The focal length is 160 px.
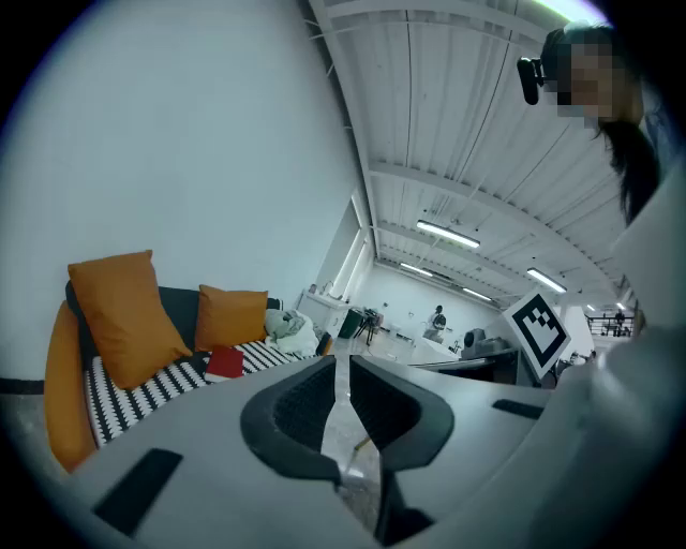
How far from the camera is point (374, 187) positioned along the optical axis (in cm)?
260.4

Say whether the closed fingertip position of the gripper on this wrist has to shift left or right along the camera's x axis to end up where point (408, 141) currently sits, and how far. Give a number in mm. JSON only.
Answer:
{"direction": "right", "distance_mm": 765}

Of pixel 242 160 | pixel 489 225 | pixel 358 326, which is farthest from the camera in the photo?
pixel 358 326

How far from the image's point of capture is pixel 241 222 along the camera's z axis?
36.95 inches

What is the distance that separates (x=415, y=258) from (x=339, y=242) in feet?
8.511

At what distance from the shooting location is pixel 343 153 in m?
1.673

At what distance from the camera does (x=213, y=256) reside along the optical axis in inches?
32.92

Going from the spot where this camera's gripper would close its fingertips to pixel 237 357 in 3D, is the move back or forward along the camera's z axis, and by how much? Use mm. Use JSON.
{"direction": "forward", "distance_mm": 637}

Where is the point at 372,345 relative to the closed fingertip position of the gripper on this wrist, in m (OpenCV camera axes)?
(0.678, 1.524, 3.420)

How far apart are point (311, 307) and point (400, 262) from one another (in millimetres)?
3396

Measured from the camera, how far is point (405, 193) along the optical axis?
242.4cm

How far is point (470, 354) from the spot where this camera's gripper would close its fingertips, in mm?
143

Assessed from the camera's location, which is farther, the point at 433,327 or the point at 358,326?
the point at 433,327

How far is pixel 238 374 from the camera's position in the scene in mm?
631

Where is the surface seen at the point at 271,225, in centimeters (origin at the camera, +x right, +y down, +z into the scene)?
(-55.9, -40.8, 119.0)

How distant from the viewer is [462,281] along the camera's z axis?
4.094 metres

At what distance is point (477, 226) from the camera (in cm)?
222.8

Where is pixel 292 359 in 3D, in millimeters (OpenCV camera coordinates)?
(-358, 586, 1052)

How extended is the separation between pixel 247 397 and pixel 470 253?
4223 mm

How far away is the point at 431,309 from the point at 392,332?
1.326 meters

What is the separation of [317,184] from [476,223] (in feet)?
8.385

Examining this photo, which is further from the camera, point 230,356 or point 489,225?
point 489,225

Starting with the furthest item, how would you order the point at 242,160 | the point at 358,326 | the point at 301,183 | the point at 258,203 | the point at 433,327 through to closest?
the point at 433,327 → the point at 358,326 → the point at 301,183 → the point at 258,203 → the point at 242,160

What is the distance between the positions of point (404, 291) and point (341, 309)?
2.995 m

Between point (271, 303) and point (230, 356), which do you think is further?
point (271, 303)

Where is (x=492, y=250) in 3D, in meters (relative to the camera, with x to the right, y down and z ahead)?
(3.016, -0.542, 2.559)

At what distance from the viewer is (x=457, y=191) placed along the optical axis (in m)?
1.669
